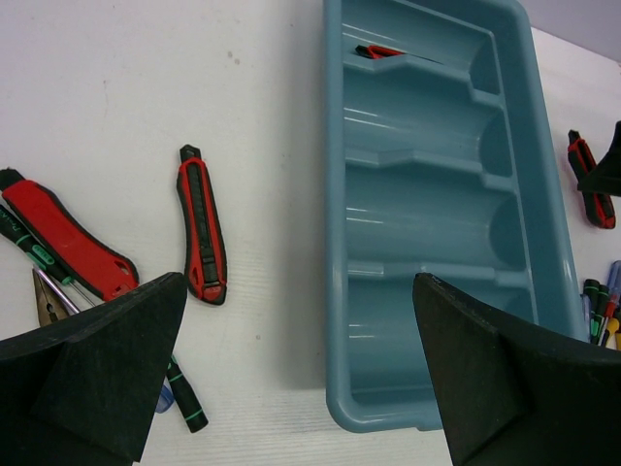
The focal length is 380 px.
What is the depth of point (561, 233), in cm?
42.0
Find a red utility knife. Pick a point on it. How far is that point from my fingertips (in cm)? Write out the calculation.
Where the fingertips would meet: pixel (297, 279), depth ~ 14.9 cm
Red utility knife: pixel (206, 256), depth ~ 34.7 cm
Ahead = object depth - fingertip depth = 34.7 - 14.9 = 19.8 cm
Right of the fingertips ~ -9.2 cm
Down from the fingertips ~ 0.1 cm
Total distance = sqrt(ahead**2 + right**2 + down**2) = sqrt(19.8**2 + (-9.2)**2 + 0.1**2) = 21.8 cm
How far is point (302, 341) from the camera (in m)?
0.379
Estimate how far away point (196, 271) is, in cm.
34.4
